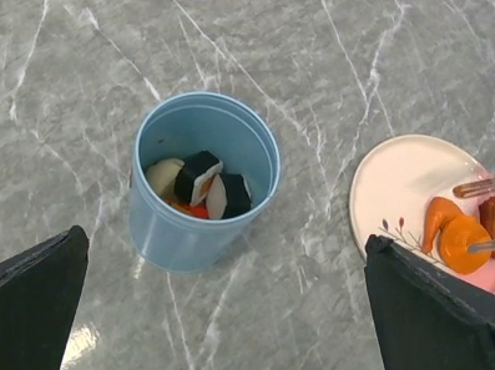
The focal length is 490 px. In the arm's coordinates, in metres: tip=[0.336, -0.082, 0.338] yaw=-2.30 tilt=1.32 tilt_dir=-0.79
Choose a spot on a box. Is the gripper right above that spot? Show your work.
Box: pixel (185, 246)
Spot straight below the gripper: (153, 353)
Error right in the picture ≈ 0.013 m
Error up in the picture ≈ 0.074 m
Picture right, in the arm's axes = (cos(yaw), sin(yaw)) = (cos(-2.30), sin(-2.30)) = (-0.666, -0.746)
Picture up, in the arm's axes = (-sin(yaw), cos(yaw)) = (0.746, -0.666)
Move = error right * picture right + error up * picture up = 0.013 * (-0.666, -0.746) + 0.074 * (0.746, -0.666) = (0.047, -0.059) m
New position = tip + move = (0.336, -0.082) + (0.047, -0.059) = (0.383, -0.141) m
Distance to move = sqrt(0.047^2 + (-0.059)^2) = 0.075 m
Lined up (within 0.02 m)? 0.075 >= 0.02, so no
